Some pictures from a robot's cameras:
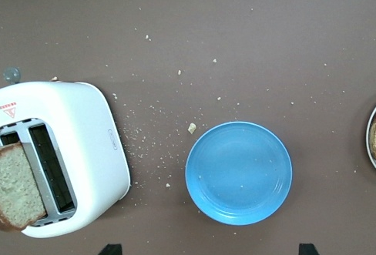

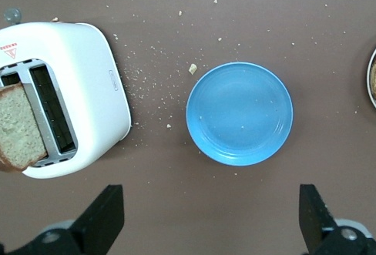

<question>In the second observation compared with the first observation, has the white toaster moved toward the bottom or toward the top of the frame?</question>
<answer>toward the top</answer>
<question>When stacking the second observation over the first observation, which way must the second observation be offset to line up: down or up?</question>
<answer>down</answer>
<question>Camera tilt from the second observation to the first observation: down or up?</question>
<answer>up</answer>
